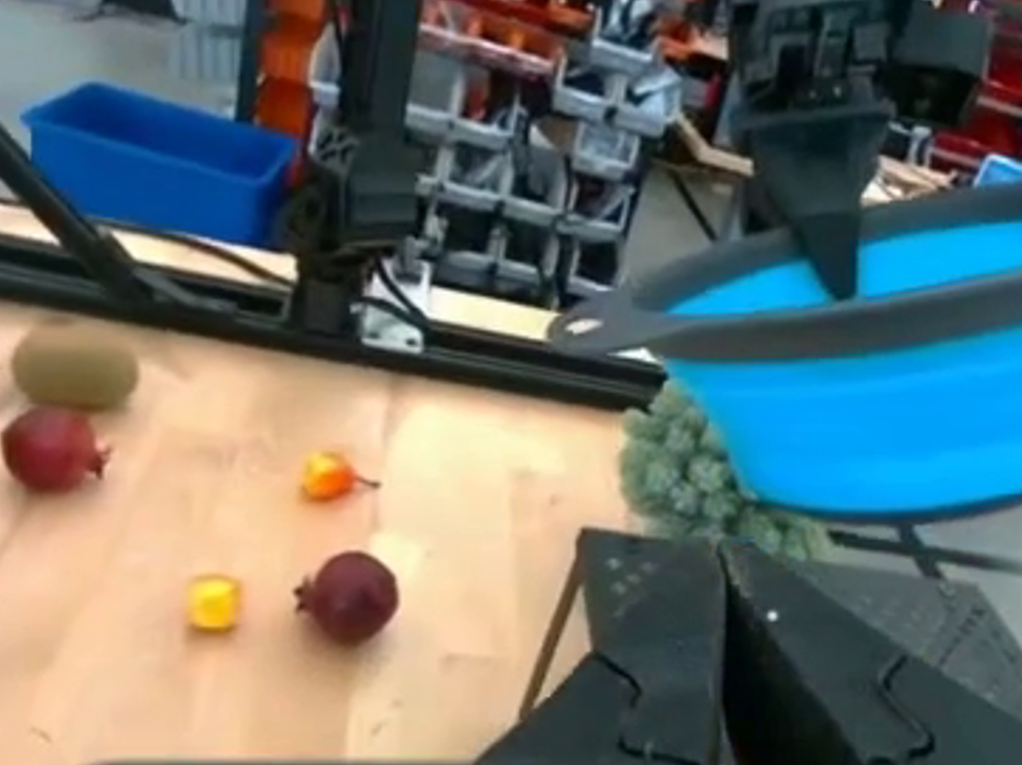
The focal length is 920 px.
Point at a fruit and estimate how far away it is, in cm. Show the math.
Position in the image: (345, 597)
Edge pixels: (319, 628), (383, 565)
Apparent span = sqrt((383 - 319)^2 + (628 - 565)^2) = 90 px
Real span ≈ 4.7 cm
Depth = focal length * real span / apparent span = 920 * 4.7 / 90 = 48.0 cm
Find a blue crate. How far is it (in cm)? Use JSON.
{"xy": [151, 162], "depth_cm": 204.9}
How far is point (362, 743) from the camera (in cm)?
45.2
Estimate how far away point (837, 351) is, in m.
0.24
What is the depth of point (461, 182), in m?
2.37
